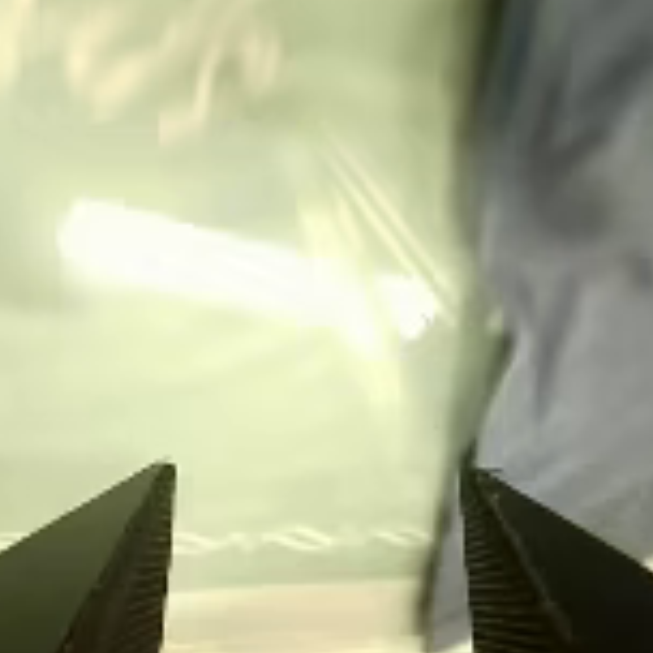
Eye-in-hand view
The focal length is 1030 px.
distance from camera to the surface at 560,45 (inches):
8
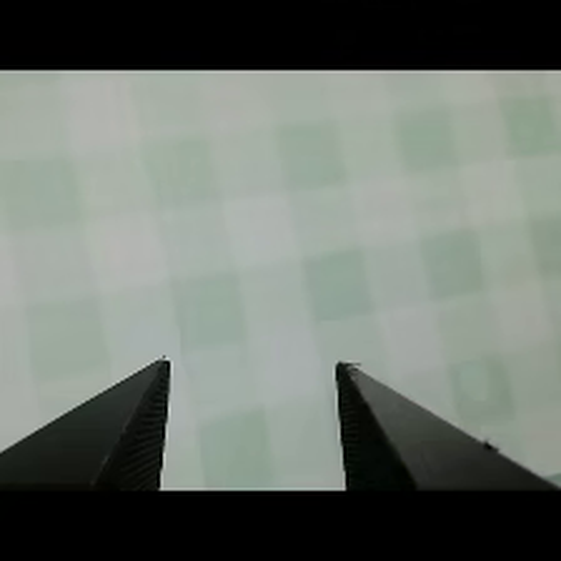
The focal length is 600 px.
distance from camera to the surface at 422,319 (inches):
14
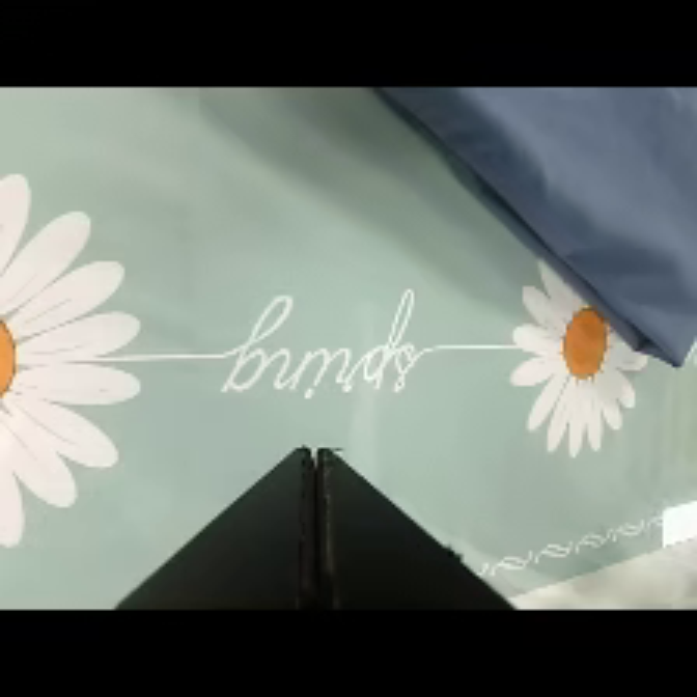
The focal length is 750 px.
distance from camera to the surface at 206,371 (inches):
11
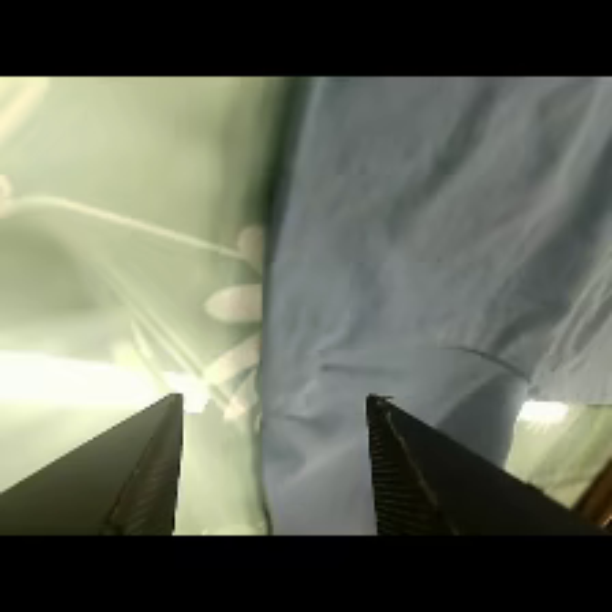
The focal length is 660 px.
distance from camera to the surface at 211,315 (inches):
8
